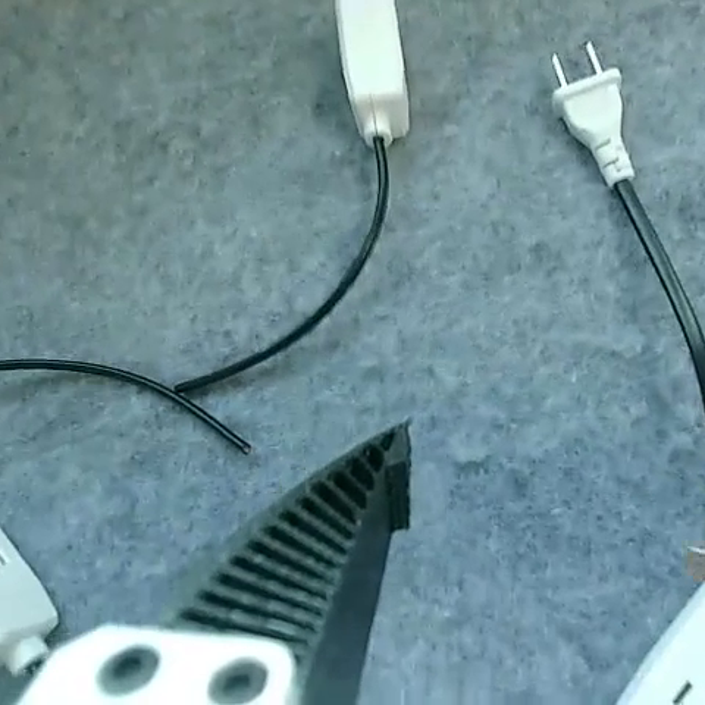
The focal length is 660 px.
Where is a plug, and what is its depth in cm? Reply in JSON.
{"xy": [588, 103], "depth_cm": 22.0}
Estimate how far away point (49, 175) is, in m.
0.275
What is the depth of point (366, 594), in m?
0.106
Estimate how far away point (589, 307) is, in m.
0.209
